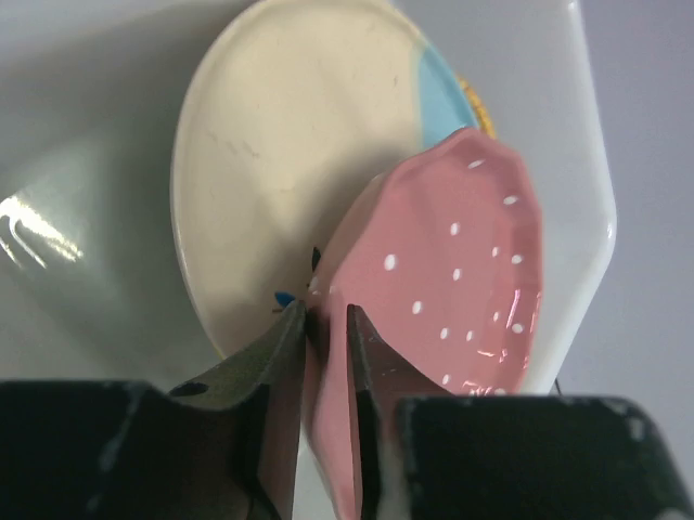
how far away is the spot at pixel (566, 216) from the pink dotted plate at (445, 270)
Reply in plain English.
Estimated: 9.0 inches.
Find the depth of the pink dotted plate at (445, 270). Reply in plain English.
The pink dotted plate at (445, 270) sits about 8.2 inches away.
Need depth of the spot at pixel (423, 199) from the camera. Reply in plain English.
I'd say 7.4 inches.
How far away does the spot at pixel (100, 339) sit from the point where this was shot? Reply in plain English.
About 8.6 inches.
